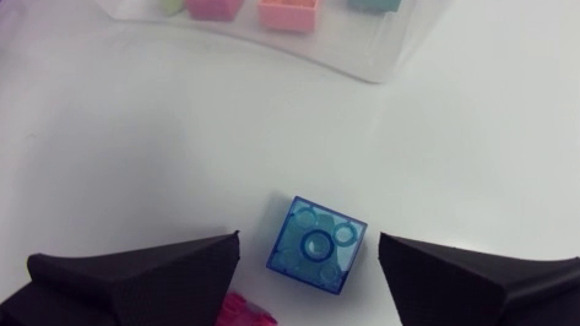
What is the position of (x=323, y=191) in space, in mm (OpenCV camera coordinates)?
(15, 13, 128)

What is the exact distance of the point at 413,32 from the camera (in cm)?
15.1

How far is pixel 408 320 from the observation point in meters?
0.08

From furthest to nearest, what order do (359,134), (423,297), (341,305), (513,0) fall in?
(513,0) → (359,134) → (341,305) → (423,297)

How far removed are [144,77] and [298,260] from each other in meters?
0.14

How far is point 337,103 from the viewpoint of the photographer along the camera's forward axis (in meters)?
0.14

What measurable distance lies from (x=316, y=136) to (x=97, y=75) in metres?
0.16

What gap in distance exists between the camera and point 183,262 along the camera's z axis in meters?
0.07

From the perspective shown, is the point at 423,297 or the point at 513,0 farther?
the point at 513,0

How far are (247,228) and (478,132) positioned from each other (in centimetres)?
13.5

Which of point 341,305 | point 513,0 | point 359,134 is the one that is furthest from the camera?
point 513,0

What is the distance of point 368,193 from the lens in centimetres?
12.7

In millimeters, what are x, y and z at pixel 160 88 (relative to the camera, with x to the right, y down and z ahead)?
(-78, -44, 150)

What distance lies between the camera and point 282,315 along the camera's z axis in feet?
0.37

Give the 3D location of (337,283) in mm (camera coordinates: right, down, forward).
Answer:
(18, 47, 99)

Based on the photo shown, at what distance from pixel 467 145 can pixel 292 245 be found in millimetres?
107

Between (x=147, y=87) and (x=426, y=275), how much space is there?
0.559ft

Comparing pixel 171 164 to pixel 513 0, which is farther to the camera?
pixel 513 0

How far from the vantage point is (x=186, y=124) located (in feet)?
0.47

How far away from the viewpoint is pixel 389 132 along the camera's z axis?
134mm

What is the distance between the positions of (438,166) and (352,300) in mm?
79

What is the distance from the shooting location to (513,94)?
136 mm

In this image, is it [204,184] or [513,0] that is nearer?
[204,184]
